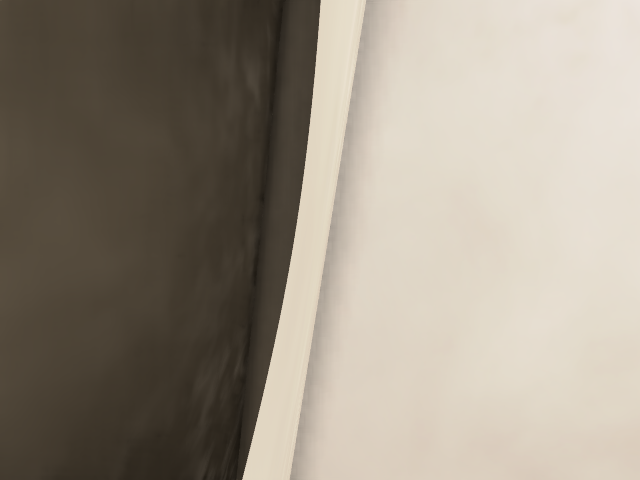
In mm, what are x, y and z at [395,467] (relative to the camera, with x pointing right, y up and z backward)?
(107, -323, -381)

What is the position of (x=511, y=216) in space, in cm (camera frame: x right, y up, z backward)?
(20.9, 2.6, -29.3)

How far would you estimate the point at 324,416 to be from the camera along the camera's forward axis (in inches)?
14.56

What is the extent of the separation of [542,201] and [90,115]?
0.37 meters

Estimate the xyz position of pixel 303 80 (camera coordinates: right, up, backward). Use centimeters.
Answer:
(-1.7, 16.5, -27.8)

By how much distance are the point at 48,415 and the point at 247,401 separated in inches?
13.03

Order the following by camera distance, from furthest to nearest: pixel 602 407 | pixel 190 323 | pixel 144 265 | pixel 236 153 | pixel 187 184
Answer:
pixel 602 407
pixel 236 153
pixel 190 323
pixel 187 184
pixel 144 265

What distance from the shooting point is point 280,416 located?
34 mm

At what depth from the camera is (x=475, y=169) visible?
0.28 metres

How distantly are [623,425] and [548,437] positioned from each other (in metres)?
0.09

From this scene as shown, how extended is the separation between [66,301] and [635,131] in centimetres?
45.4

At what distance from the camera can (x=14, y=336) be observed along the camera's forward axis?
0.245 ft

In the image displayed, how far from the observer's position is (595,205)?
28.4cm

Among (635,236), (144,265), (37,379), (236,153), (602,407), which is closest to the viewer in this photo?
(37,379)

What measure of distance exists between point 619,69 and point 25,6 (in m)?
0.42

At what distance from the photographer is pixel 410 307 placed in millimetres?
325

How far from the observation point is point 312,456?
38.7 cm

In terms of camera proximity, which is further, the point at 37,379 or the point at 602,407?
the point at 602,407

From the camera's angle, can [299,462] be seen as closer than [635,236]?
No

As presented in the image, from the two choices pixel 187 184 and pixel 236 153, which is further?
pixel 236 153

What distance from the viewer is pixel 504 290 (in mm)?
312

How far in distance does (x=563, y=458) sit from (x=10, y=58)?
59.7 cm

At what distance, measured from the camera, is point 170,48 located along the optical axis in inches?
4.63
